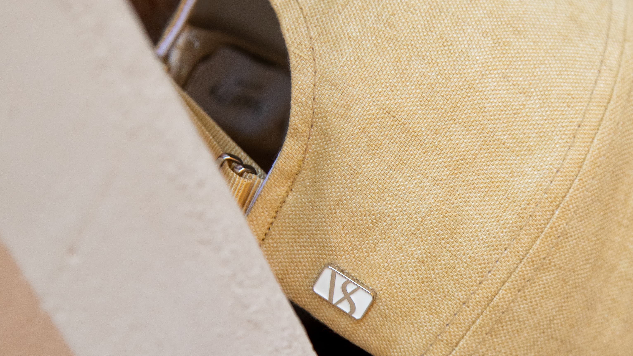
The adjustable strap near (228, 157) and the yellow linen baseball cap near (491, 179): distance? Roughly is fine.

75 millimetres

How far does the yellow linen baseball cap near (491, 179) lie from the point of view of this shot? Roughly is fine.

395 millimetres

